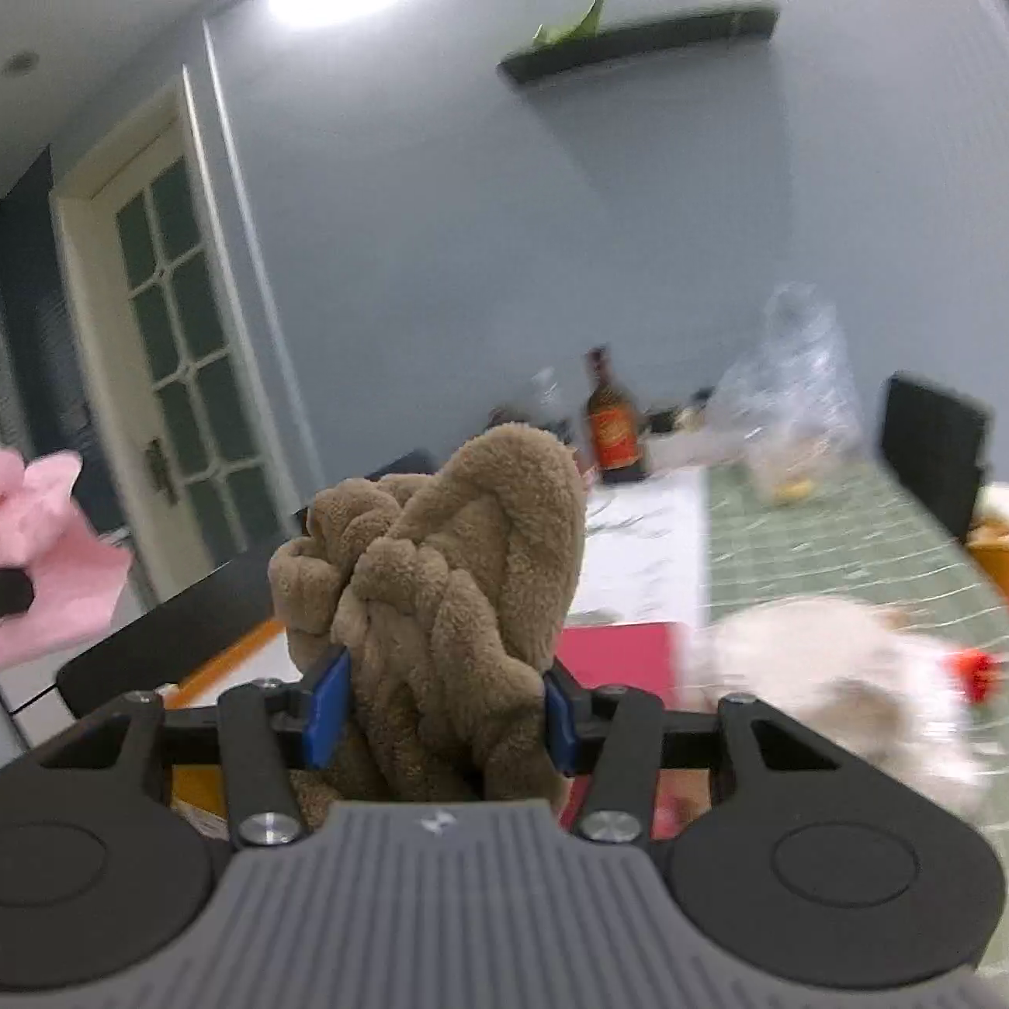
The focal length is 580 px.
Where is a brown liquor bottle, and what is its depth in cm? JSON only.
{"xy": [608, 411], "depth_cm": 100.3}
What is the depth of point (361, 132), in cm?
114.4
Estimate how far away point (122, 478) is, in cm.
186.4
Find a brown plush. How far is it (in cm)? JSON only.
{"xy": [444, 580], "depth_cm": 12.4}
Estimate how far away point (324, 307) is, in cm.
134.5
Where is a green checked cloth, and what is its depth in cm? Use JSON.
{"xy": [867, 541], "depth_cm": 54.5}
